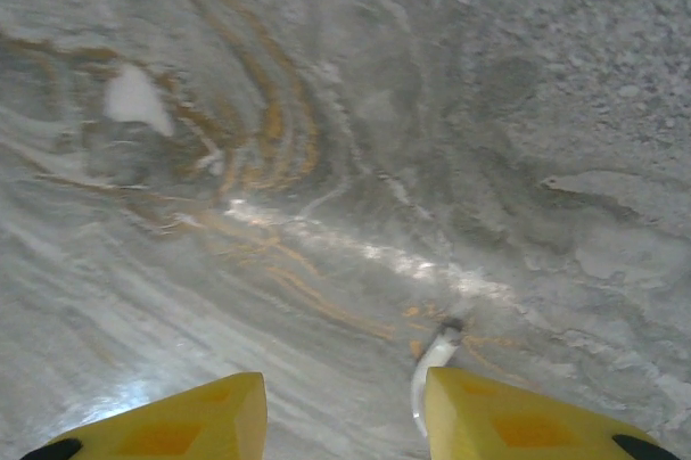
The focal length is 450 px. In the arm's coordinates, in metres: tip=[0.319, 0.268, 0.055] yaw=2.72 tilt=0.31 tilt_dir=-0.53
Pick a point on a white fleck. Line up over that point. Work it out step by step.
White fleck: pixel (130, 93)
Going straight down, the gripper lands at: (385, 293)
Offset right in the picture ≈ -0.073 m
Offset up in the picture ≈ 0.055 m
Picture right, in the arm's axes = (cos(yaw), sin(yaw)) = (cos(2.72), sin(2.72)) = (-0.912, 0.409)
Picture up, in the arm's axes = (-sin(yaw), cos(yaw)) = (-0.409, -0.912)
Move = offset right × picture right + offset up × picture up = -0.073 × (-0.912, 0.409) + 0.055 × (-0.409, -0.912) = (0.044, -0.080) m
Goal = tip + move = (0.319, 0.268) + (0.044, -0.080) = (0.363, 0.188) m
Distance to move = √(0.044² + (-0.080)²) = 0.091 m
Lined up before the move (within 0.02 m)? 0.091 ≥ 0.02, so no
